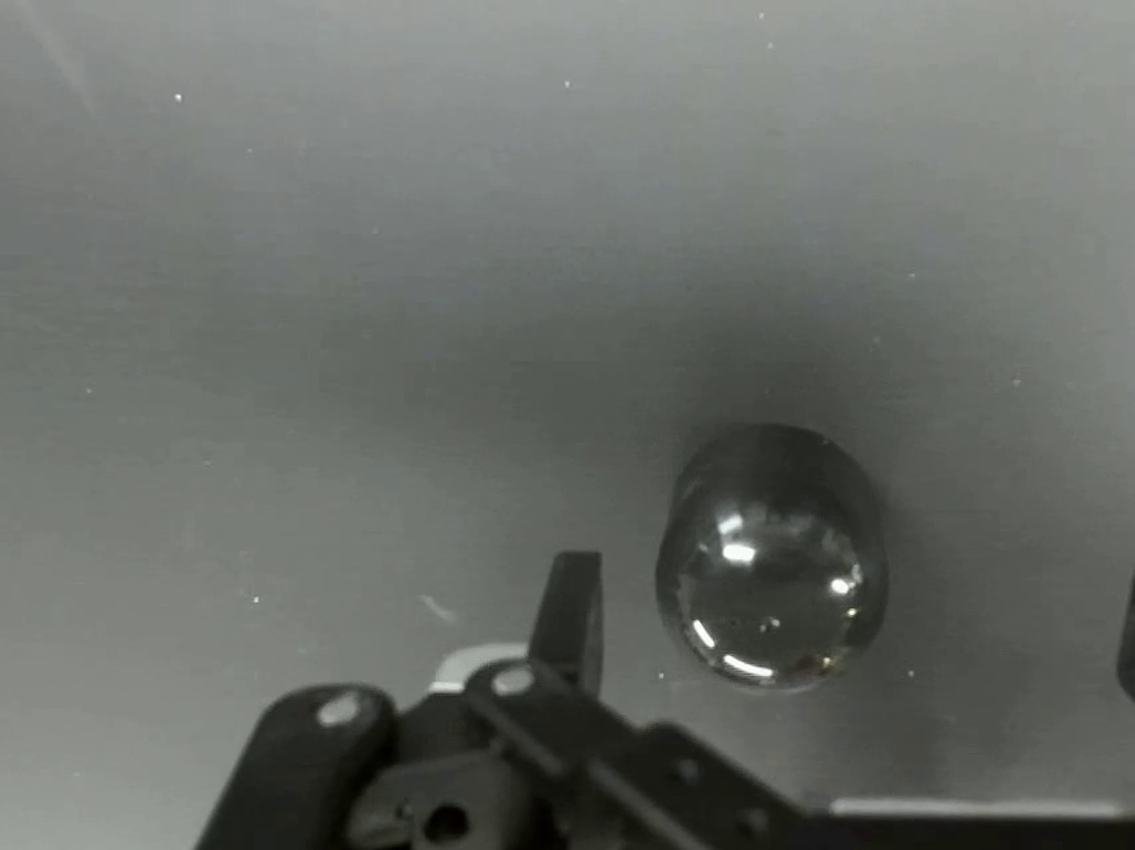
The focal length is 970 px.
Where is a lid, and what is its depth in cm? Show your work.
Location: (772, 573)
Opposite edges: (659, 556), (884, 556)
Size in the image = 884 - 659 = 225 px
Physical size ≈ 4.8 cm
Distance = focal length × physical size / size in the image = 970 × 4.8 / 225 = 20.7 cm
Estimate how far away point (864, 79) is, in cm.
20.9
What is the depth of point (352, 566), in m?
0.27
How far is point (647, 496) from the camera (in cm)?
25.1
